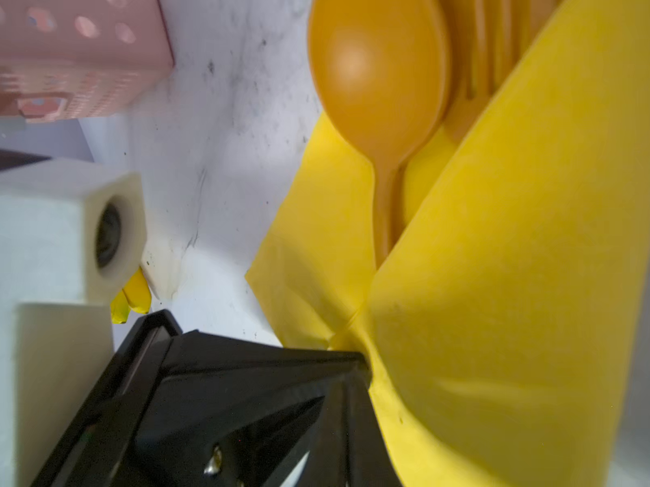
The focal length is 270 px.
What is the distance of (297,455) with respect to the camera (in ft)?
0.383

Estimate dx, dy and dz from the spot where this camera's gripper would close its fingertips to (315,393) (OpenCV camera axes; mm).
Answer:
(-9, 8, 15)

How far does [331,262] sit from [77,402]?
9.7 cm

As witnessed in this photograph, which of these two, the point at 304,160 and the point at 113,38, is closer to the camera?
the point at 304,160

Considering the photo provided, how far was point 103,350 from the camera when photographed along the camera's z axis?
112 millimetres

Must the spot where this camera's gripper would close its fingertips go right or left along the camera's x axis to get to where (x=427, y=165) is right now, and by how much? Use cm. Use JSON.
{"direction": "right", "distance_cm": 2.3}

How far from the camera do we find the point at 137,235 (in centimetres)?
9.3

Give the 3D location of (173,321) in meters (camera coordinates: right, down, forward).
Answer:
(-0.078, 0.038, 0.149)

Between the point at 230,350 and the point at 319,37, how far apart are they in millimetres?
109

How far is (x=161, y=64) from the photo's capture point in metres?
0.163

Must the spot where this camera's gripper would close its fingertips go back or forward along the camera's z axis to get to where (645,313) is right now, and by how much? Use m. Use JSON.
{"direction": "back", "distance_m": 0.042}

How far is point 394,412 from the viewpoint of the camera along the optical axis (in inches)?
4.32

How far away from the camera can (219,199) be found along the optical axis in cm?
18.3

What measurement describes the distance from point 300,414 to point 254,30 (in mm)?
153

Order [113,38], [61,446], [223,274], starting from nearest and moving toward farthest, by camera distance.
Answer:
[61,446], [113,38], [223,274]

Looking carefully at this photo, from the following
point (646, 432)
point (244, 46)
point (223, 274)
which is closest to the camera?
point (646, 432)

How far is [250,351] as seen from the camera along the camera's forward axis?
11.7cm

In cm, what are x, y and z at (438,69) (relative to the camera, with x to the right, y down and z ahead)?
(2.5, -3.6, 5.8)

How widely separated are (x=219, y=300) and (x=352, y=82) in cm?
21.9

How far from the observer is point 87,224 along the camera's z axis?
0.066 m

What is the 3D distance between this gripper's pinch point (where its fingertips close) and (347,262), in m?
0.044

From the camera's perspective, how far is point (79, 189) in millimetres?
67

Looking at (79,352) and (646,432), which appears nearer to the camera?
(646,432)

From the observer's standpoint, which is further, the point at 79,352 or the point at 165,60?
the point at 165,60

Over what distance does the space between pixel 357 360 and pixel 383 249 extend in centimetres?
5.1

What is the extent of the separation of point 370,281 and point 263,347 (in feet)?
0.177

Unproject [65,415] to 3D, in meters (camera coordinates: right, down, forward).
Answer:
(-0.081, 0.051, 0.093)
